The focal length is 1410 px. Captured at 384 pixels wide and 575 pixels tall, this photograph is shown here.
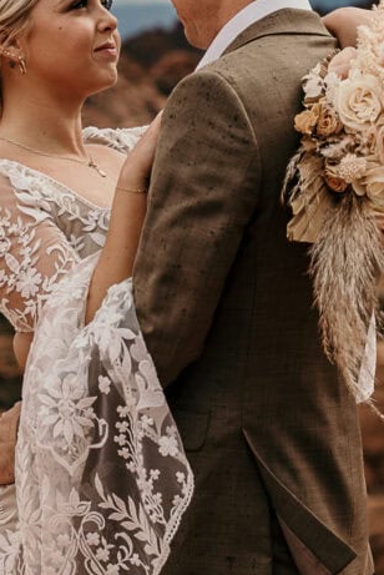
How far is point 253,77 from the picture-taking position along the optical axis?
2.45 meters

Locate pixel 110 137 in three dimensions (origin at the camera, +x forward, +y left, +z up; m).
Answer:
(3.93, 0.23, 0.42)

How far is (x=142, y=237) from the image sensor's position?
2.51m

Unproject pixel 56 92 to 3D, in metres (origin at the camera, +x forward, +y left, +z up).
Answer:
(3.46, 0.33, 0.47)

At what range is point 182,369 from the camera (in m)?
2.60

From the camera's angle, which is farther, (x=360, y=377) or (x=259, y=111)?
(x=360, y=377)

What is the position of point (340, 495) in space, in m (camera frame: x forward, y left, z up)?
(2.71, -0.29, -0.40)

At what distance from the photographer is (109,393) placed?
102 inches

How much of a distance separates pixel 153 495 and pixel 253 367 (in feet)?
0.97

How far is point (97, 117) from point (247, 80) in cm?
3199

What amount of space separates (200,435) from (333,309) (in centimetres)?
37

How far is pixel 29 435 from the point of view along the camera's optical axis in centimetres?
271

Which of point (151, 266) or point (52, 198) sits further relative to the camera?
point (52, 198)

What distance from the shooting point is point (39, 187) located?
3222 millimetres

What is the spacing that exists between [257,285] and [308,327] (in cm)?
15

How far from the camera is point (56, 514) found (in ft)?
8.73

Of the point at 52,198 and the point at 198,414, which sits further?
the point at 52,198

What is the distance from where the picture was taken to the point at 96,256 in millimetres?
2855

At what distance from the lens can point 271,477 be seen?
8.43 feet

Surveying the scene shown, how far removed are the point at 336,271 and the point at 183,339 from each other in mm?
302

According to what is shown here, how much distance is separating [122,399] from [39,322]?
0.33m
